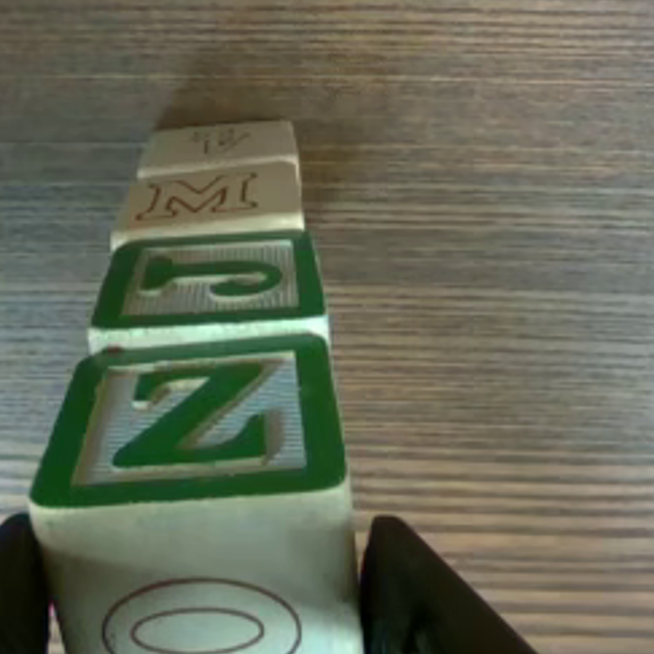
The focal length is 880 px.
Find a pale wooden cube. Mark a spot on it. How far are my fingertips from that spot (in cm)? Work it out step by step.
Where the fingertips would meet: at (205, 559), depth: about 9.5 cm
Pale wooden cube: at (189, 493), depth: about 8.0 cm
Forward = object depth - fingertip depth = 8.0 - 9.5 = -1.5 cm
Right of the fingertips: about -0.1 cm
Down from the fingertips: about -1.1 cm
Distance = sqrt(forward^2 + right^2 + down^2) = sqrt((-1.5)^2 + (-0.1)^2 + (-1.1)^2) = 1.9 cm
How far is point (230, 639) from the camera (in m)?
0.082
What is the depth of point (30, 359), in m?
0.211
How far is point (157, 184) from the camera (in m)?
0.156
